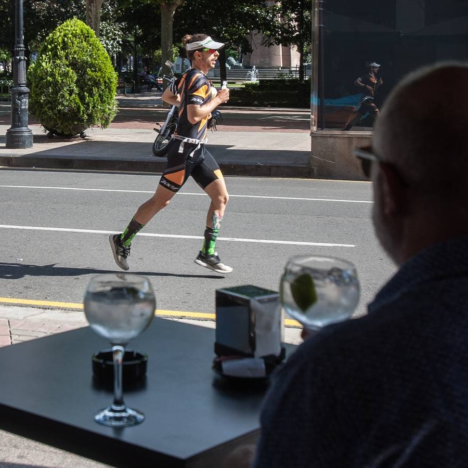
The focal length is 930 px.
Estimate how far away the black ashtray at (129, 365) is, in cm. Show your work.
Edge pixels: (91, 366), (147, 366)
Actual span ~ 14.9 cm
Span in pixels = 147 - 91 = 56 px
Depth = focal length * actual span / span in pixels = 930 * 14.9 / 56 = 247.4 cm
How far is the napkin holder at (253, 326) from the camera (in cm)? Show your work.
Edge pixels: (249, 284), (249, 379)
Actual span ~ 25.5 cm
Span in pixels = 379 - 284 = 95 px
Depth = focal length * actual span / span in pixels = 930 * 25.5 / 95 = 249.6 cm
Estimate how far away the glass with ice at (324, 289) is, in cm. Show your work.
Edge pixels: (280, 294), (360, 294)
Actual span ~ 19.8 cm
Span in pixels = 360 - 280 = 80 px
Depth = focal length * actual span / span in pixels = 930 * 19.8 / 80 = 230.2 cm
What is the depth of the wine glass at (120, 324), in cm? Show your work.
Edge pixels: (123, 273), (108, 426)
Actual span ~ 36.4 cm
Span in pixels = sqrt((123 - 108)**2 + (426 - 273)**2) = 154 px
Depth = focal length * actual span / span in pixels = 930 * 36.4 / 154 = 219.8 cm
